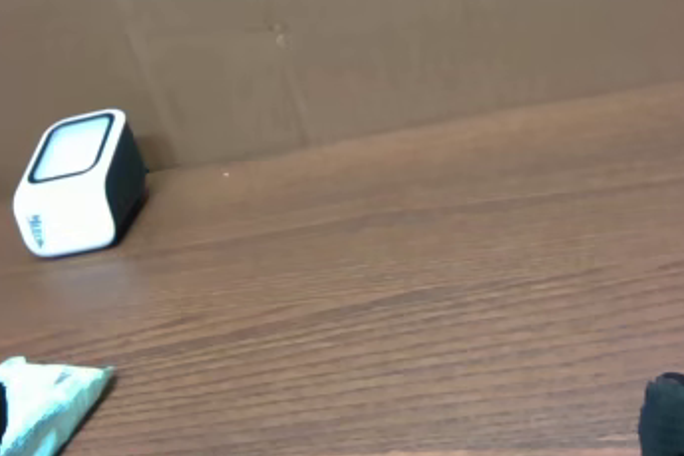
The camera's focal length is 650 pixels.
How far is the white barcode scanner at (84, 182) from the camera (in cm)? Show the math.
Physical size ≈ 12.0 cm
Edges: (15, 200), (144, 168)
Apparent size = √((144 - 15)² + (200 - 168)²) = 133 px
Depth = focal length · physical size / apparent size = 650 · 12.0 / 133 = 58.6 cm
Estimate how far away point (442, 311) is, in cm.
38.4
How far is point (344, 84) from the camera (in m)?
0.627
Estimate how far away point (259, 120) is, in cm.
66.0
